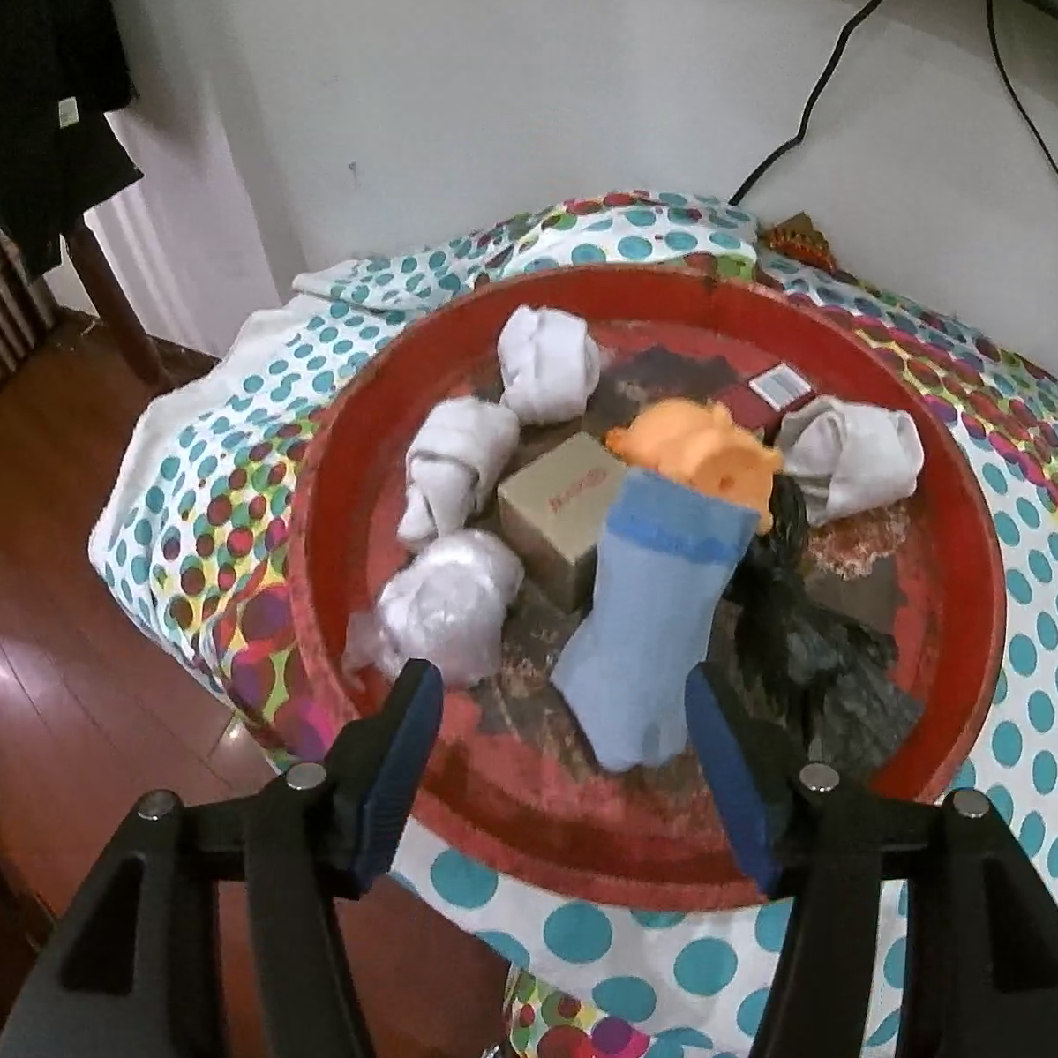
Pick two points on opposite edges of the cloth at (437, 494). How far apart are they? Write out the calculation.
Real size ≈ 6.8 cm
Edges: (411, 547), (485, 402)
Apparent size = sqrt((485 - 411)^2 + (547 - 402)^2) = 163 px
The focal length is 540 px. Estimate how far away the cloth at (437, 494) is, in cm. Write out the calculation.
Depth = focal length * real size / apparent size = 540 * 6.8 / 163 = 22.5 cm
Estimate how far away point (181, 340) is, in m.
1.085
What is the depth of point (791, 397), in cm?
25.4
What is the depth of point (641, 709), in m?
0.160
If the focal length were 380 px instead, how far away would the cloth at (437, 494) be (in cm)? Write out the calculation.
Depth = focal length * real size / apparent size = 380 * 6.8 / 163 = 15.9 cm
